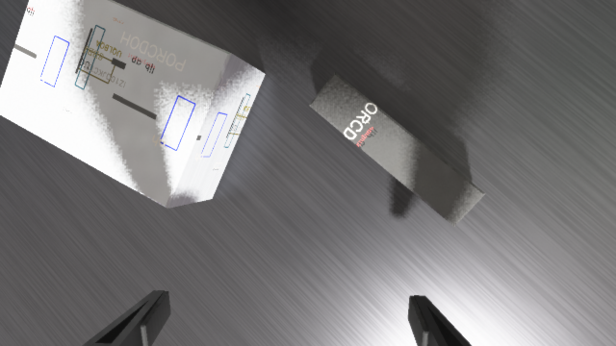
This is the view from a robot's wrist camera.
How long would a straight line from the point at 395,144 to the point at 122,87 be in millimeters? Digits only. 108
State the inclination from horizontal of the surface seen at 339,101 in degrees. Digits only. 0
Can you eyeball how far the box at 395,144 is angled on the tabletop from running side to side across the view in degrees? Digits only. 40
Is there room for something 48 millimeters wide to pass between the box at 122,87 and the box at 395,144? no
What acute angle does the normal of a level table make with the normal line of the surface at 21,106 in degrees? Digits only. 0
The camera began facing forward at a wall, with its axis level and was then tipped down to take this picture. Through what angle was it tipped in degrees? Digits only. 76
